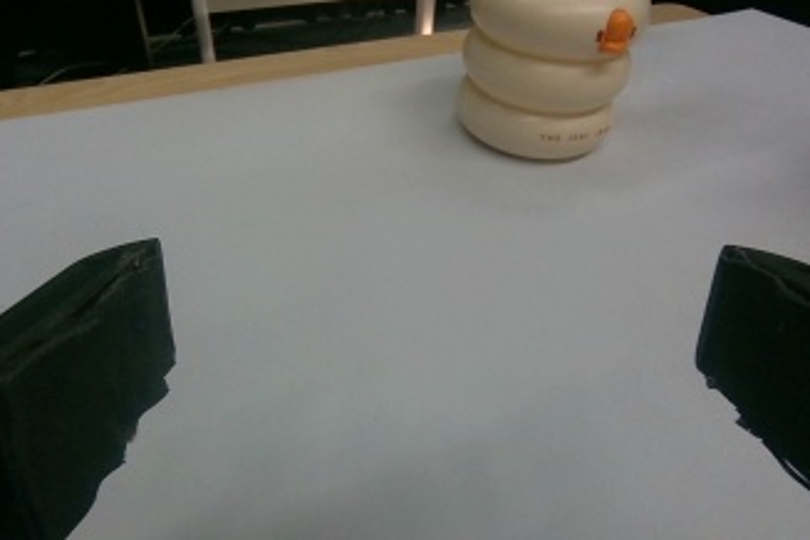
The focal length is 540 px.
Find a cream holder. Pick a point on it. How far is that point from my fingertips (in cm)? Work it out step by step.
Where the fingertips would meet: pixel (432, 274), depth ~ 11.2 cm
Cream holder: pixel (548, 38), depth ~ 28.4 cm
Forward = object depth - fingertip depth = 28.4 - 11.2 = 17.2 cm
Right of the fingertips ~ 7.8 cm
Down from the fingertips ~ -11.5 cm
Distance = sqrt(forward**2 + right**2 + down**2) = sqrt(17.2**2 + 7.8**2 + (-11.5)**2) = 22.1 cm
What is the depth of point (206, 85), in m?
0.44
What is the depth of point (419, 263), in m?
0.26
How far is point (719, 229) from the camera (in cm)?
29.2
